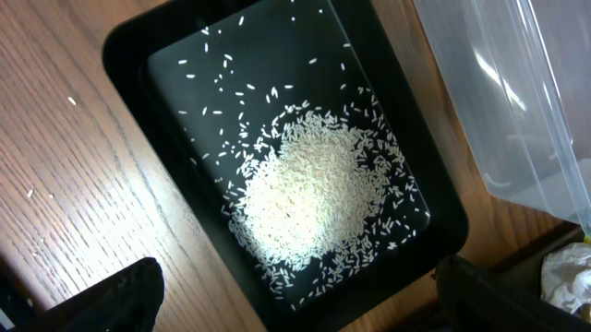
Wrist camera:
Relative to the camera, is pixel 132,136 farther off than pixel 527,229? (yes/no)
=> no
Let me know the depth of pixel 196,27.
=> 0.226 m
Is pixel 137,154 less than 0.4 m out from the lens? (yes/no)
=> yes
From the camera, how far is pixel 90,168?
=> 0.230 m
